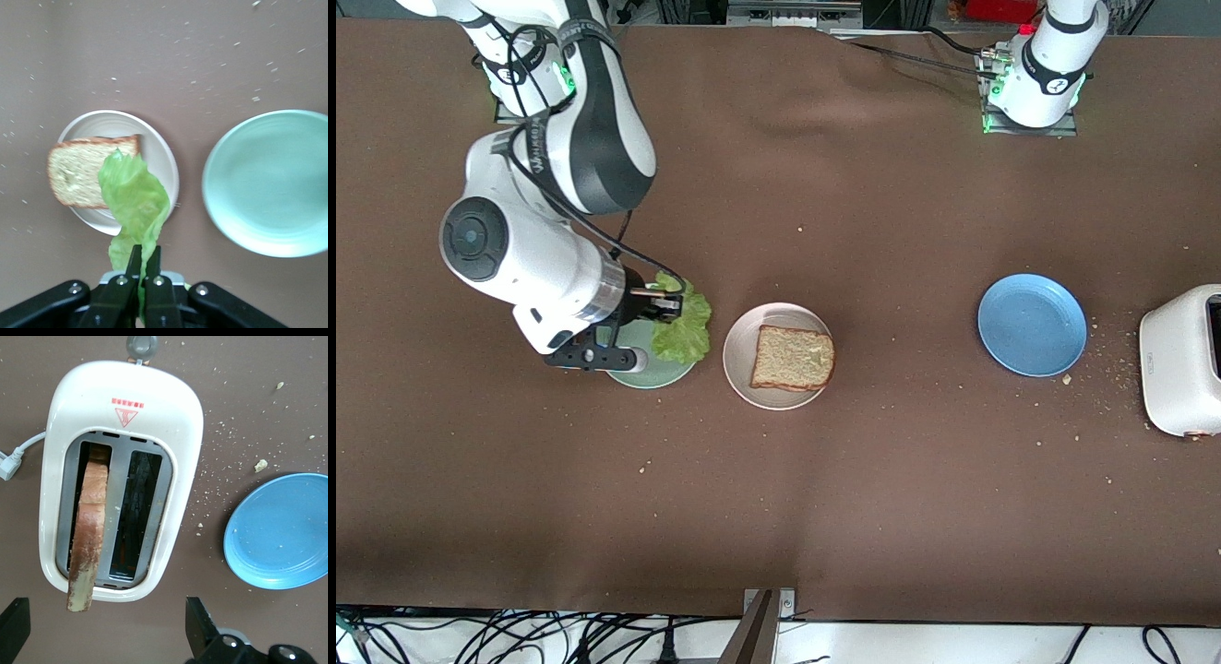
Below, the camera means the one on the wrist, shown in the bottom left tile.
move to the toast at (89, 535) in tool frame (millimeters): left: 11 / up: 42 / forward: 3
